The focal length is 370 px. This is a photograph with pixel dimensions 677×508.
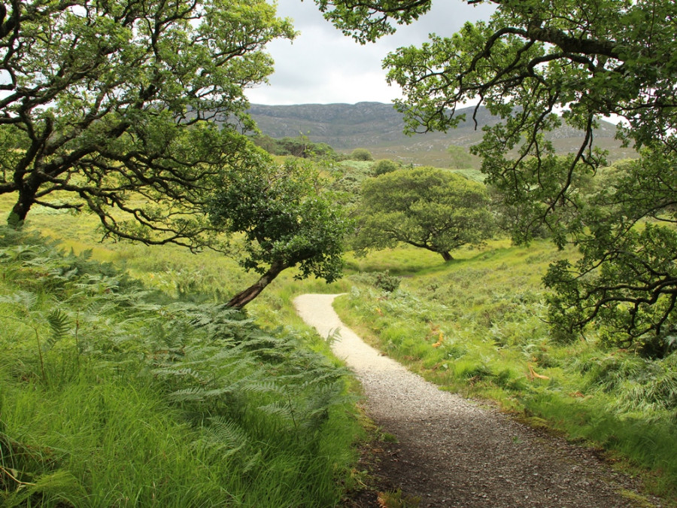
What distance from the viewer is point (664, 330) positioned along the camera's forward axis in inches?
303

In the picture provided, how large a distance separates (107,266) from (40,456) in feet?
28.6

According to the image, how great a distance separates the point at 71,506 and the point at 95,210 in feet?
42.9

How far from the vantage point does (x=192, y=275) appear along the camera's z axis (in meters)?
21.0

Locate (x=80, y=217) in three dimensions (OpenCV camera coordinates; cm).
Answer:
(-2686, -376, 3897)

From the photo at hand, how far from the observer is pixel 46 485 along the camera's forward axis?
2133 mm

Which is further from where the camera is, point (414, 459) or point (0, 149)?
point (0, 149)

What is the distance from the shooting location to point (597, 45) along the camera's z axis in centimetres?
467

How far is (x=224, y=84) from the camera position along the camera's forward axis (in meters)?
10.1

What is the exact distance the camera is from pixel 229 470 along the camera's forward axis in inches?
124

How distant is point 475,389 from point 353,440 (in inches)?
178

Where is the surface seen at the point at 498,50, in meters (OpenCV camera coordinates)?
(2.92, -3.73, 6.83)

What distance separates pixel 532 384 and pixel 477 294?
1518 cm

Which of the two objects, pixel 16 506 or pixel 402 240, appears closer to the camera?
pixel 16 506

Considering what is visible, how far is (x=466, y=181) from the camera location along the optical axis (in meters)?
43.3

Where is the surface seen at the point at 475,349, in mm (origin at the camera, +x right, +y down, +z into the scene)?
(4152, 2890, 11305)

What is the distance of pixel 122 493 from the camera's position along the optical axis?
2389mm

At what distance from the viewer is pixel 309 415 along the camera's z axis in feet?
12.8

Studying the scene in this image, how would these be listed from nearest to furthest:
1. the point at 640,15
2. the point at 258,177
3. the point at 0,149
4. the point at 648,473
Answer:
the point at 640,15, the point at 648,473, the point at 258,177, the point at 0,149

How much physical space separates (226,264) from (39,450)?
28378 millimetres

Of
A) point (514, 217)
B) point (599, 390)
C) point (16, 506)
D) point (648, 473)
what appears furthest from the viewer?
point (514, 217)

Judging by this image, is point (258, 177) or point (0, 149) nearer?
point (258, 177)

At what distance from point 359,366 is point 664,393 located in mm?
7193
